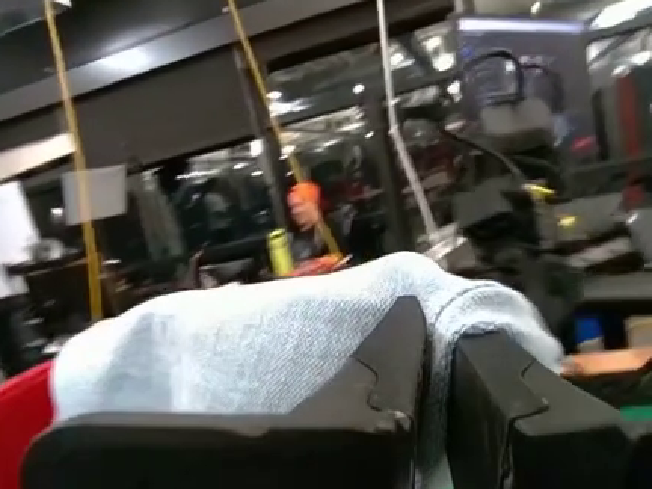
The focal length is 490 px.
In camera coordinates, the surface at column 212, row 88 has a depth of 3.3 metres.
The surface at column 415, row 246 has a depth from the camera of 1.3 metres.
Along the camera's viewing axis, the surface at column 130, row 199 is 3.5 metres out.
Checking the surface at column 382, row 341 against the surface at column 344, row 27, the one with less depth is the surface at column 382, row 341.
